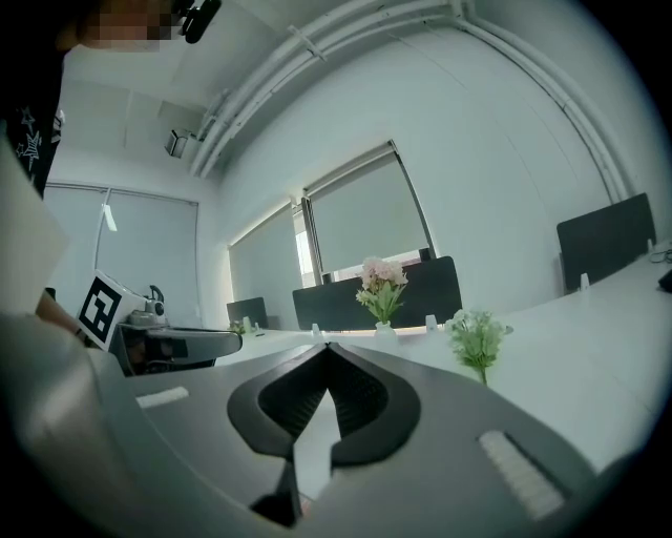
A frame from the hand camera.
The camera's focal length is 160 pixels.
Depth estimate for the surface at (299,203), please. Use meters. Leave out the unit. 1.28
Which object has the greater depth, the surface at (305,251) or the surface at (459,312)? surface at (305,251)
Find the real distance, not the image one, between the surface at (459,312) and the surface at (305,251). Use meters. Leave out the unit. 1.06
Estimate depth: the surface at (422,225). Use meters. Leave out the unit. 0.76
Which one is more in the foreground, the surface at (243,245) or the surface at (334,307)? surface at (334,307)
